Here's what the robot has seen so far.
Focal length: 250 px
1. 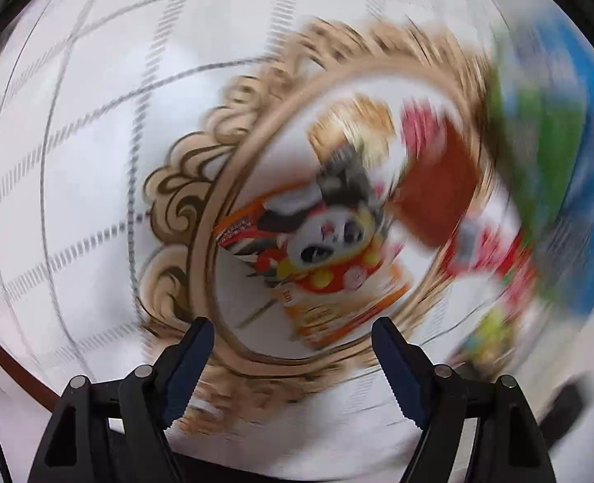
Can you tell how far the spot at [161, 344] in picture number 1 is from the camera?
Roughly 5.6in from the viewpoint.
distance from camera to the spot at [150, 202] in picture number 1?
Roughly 4.7in from the viewpoint.
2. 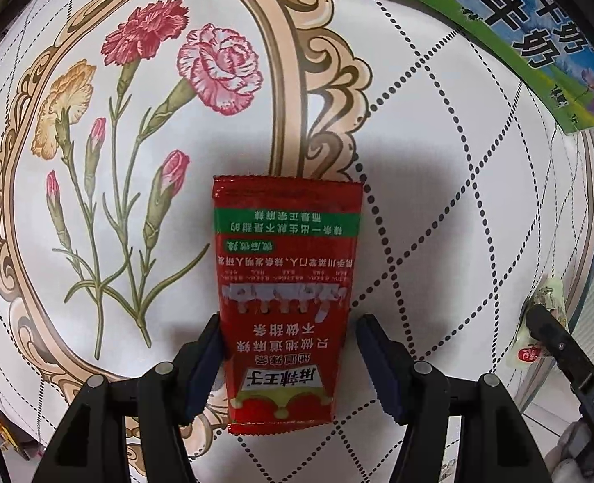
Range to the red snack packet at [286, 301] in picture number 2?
That's 3.7in.
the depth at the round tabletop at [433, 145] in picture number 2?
4.2in.
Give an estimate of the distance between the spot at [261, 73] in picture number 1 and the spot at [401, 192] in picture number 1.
~4.6in
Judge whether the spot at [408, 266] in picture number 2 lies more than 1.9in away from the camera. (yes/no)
Yes
